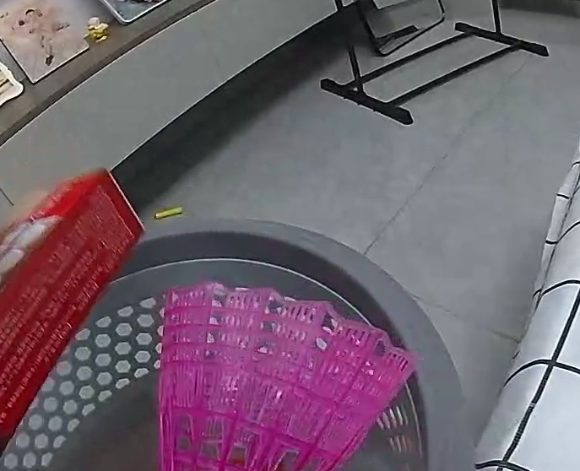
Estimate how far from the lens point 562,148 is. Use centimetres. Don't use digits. one hundred centimetres
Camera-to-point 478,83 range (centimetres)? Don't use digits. one hundred twenty-seven centimetres
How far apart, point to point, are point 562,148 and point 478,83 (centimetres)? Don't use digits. thirty-five centimetres
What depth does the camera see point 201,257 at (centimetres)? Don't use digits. twenty-six centimetres
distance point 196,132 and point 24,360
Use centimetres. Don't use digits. one hundred thirty-one centimetres
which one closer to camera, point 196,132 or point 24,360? point 24,360
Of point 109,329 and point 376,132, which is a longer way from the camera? point 376,132
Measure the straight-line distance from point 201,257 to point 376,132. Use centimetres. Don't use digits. ninety-eight centimetres
